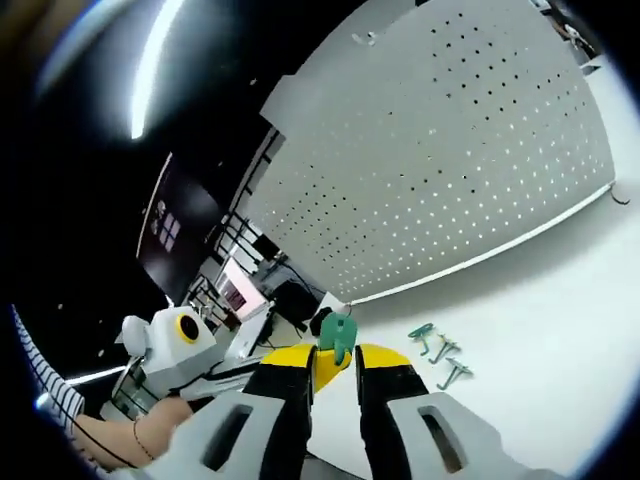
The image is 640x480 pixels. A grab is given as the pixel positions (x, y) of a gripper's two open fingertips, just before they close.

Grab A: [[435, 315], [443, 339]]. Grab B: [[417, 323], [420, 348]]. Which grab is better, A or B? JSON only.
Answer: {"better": "B", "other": "slips"}

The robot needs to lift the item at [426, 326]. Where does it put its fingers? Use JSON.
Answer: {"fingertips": [[419, 346], [426, 320]]}

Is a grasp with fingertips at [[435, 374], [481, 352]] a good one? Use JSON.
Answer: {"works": true}

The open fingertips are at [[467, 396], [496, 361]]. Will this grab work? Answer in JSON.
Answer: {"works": false, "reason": "misses"}

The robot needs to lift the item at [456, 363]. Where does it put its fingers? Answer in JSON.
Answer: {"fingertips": [[452, 375], [467, 355]]}

